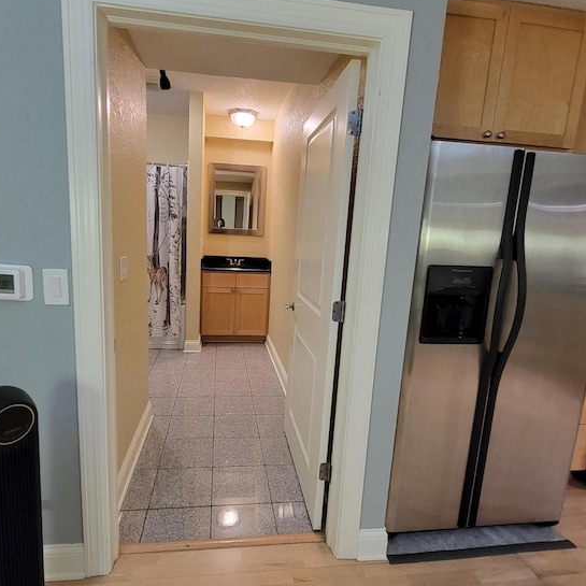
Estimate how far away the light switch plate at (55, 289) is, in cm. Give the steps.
Edge pixels: (55, 268), (55, 306)
Physical size ≈ 12.7 cm
Size in the image = 306 - 268 = 38 px
Focal length ≈ 370 px
Distance from the camera = focal length × physical size / size in the image = 370 × 12.7 / 38 = 123.7 cm
